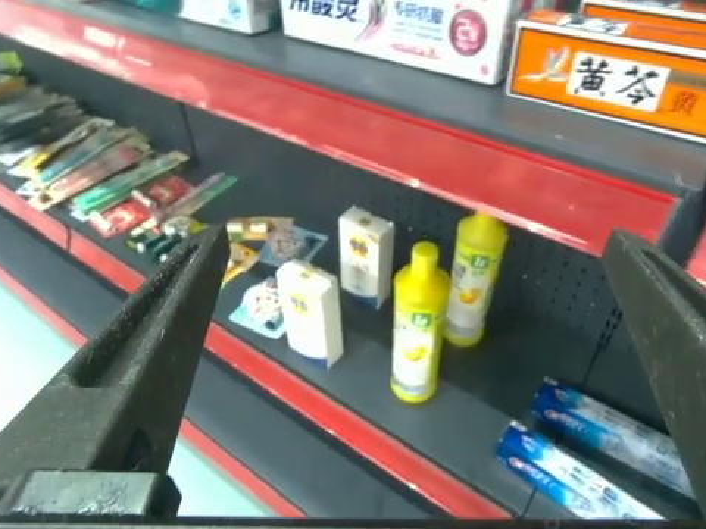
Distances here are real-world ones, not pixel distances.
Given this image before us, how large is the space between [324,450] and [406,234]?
0.436m

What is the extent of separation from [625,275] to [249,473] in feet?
3.012

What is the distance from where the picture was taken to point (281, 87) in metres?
0.354

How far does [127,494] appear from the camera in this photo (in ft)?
0.212

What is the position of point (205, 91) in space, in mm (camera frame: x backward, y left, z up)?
(-398, 118, 139)

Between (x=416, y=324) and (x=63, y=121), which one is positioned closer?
(x=416, y=324)

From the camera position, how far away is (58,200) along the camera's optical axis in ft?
3.007

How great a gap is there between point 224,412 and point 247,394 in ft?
0.200

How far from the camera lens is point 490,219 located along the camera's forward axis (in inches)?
21.79

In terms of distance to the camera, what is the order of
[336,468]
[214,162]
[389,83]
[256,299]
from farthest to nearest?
1. [214,162]
2. [336,468]
3. [256,299]
4. [389,83]

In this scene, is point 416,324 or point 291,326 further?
point 291,326

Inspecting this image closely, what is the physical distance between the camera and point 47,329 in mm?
1236

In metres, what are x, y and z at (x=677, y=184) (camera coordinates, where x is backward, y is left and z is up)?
(-0.232, -0.161, 0.040)

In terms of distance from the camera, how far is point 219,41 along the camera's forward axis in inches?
15.82

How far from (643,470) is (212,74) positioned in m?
0.601

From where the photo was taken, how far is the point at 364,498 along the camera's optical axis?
0.827 metres

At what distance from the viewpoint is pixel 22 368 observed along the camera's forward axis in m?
1.172

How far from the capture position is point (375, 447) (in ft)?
1.944

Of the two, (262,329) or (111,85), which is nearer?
(262,329)

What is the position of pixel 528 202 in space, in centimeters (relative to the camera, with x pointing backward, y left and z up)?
(-26.8, -9.9, 3.5)

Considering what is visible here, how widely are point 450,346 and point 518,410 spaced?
0.123 meters

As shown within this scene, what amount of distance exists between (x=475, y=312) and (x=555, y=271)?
135 millimetres

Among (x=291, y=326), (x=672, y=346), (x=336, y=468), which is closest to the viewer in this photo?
(x=672, y=346)
